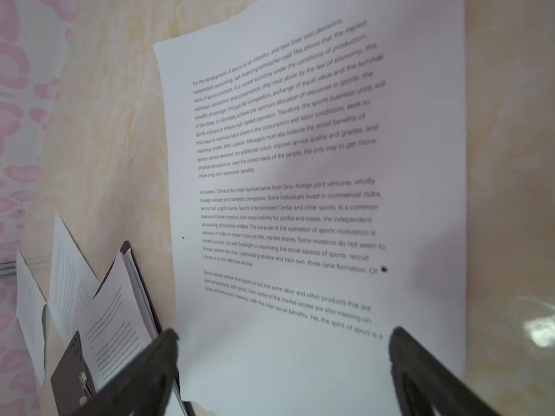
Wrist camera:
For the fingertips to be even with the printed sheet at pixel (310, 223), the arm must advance 0.06 metres.
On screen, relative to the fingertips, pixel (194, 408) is lower.
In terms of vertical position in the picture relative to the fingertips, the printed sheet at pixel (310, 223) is further up.
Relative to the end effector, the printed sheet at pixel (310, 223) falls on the right.
